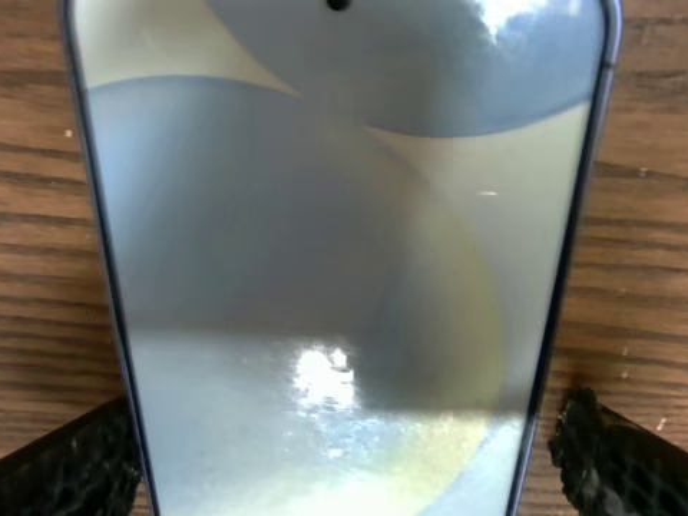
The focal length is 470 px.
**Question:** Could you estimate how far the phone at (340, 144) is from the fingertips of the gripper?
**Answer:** Approximately 0.056 m.

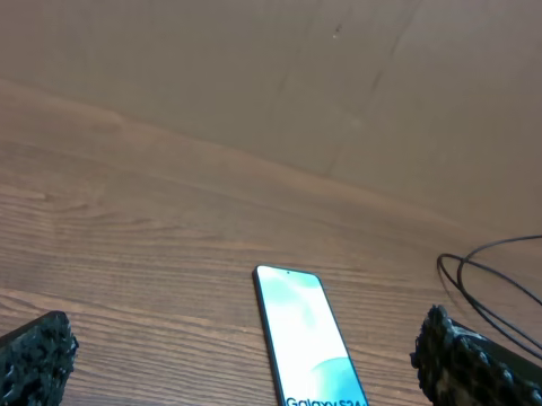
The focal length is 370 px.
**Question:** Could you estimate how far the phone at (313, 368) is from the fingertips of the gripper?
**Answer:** Approximately 0.228 m.

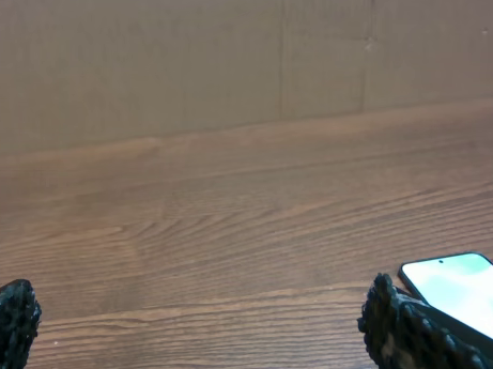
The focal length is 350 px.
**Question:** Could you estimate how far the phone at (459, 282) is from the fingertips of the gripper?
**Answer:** Approximately 0.278 m.

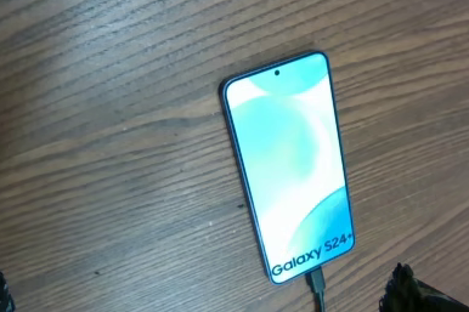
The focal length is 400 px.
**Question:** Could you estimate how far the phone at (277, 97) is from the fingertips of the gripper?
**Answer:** Approximately 0.176 m.

